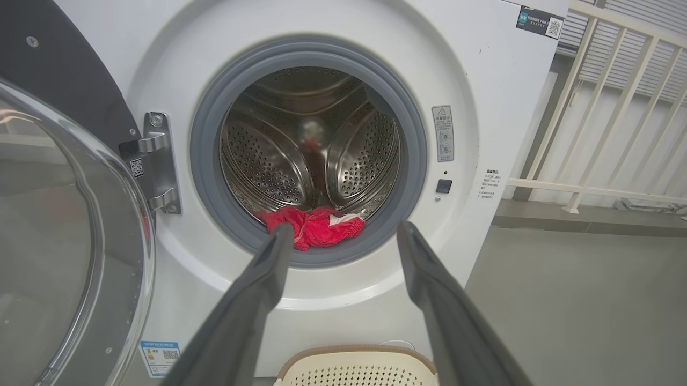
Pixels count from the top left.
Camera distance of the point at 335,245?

Around 0.46 metres.

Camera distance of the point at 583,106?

Around 1.33 metres.

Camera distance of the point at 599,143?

Around 1.35 metres.

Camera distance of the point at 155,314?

Around 0.42 metres.

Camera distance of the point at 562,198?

Around 1.53 metres.

